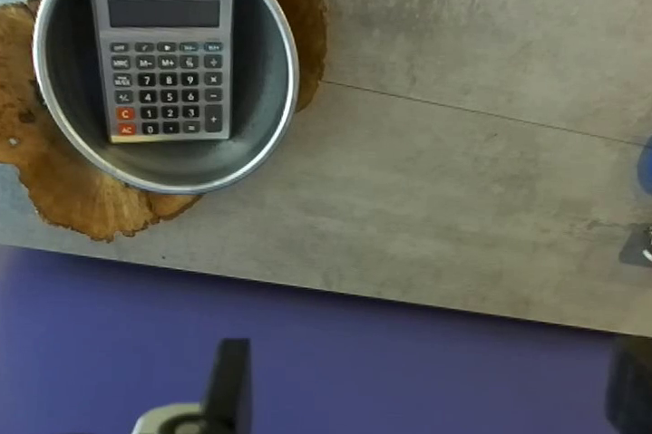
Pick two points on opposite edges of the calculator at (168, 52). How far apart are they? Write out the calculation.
Actual size ≈ 10.0 cm
Edges: (99, 52), (231, 52)
Size in the image = 231 - 99 = 132 px
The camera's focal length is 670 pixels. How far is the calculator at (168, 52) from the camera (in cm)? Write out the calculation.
Depth = focal length * actual size / size in the image = 670 * 10.0 / 132 = 50.8 cm
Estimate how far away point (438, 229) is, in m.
0.70
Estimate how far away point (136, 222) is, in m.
0.59
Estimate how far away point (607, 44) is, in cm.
60.2
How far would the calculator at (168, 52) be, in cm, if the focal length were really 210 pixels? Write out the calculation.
Depth = focal length * actual size / size in the image = 210 * 10.0 / 132 = 15.9 cm
